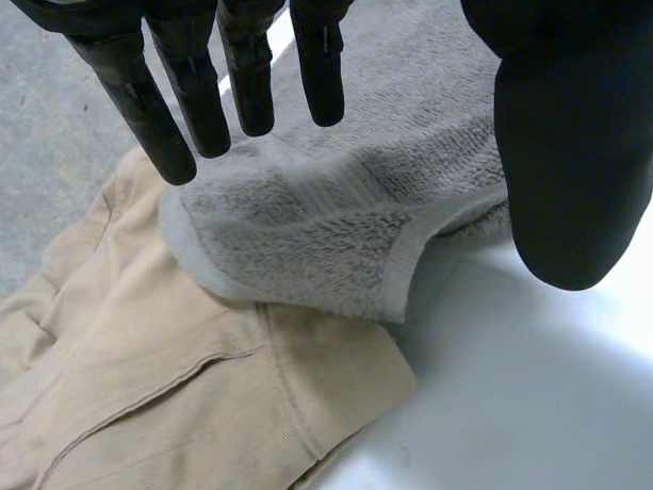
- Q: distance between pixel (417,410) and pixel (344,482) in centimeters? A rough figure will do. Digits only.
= 4
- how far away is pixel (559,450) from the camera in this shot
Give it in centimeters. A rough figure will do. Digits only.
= 13
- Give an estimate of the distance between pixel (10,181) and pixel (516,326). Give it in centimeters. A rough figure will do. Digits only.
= 60
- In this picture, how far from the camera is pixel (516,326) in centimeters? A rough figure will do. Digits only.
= 16
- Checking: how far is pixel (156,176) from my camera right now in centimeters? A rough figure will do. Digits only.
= 33
